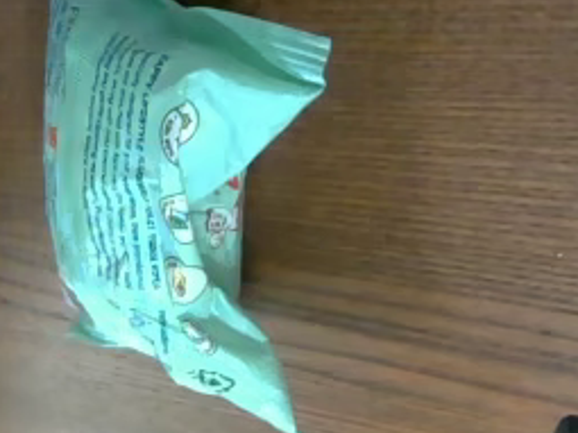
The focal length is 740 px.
Query: does the camera sit more than 100 millimeters from the surface at (x=82, y=48)
Result: Yes
Query: I'd like the distance from the camera to the surface at (x=289, y=132). Answer in a sentence.
Result: The depth is 187 millimeters.
Query: For the surface at (x=549, y=425) and the surface at (x=85, y=361), whose distance to the camera is larger? Tell me briefly.
Result: Farther: the surface at (x=85, y=361)
